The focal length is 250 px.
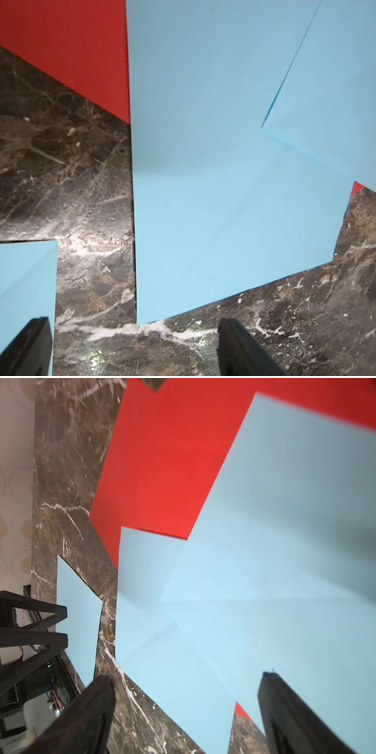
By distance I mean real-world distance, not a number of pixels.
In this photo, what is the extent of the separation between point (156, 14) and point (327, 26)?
0.11 metres

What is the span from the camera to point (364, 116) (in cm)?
21.8

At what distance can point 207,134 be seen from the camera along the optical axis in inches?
6.02

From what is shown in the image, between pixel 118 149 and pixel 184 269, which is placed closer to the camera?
pixel 118 149

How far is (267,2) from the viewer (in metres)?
0.15

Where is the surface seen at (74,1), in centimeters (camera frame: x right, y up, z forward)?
(-4.7, 7.3, 9.8)

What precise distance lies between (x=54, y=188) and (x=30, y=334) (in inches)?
2.48

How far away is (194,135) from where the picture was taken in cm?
14.8

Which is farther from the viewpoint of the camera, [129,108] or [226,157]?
[226,157]

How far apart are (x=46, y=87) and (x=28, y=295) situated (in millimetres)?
103

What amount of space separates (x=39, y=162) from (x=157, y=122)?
0.06m

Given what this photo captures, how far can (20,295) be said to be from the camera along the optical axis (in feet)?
0.40

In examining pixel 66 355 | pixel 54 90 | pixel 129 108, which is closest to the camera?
pixel 54 90

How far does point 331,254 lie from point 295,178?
0.328ft

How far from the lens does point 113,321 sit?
0.530ft

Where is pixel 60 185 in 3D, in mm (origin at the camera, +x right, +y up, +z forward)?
(-64, 1, 117)

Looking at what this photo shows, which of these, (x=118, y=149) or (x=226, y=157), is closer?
(x=118, y=149)

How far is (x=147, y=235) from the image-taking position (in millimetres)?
152

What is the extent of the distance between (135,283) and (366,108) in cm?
20.1

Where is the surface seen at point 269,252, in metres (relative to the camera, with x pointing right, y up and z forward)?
(0.060, -0.047, 0.217)

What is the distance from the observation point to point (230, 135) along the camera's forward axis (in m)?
0.16

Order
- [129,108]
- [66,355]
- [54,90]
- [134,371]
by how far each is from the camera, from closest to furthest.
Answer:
[54,90] → [129,108] → [66,355] → [134,371]

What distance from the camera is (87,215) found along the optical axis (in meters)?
0.13
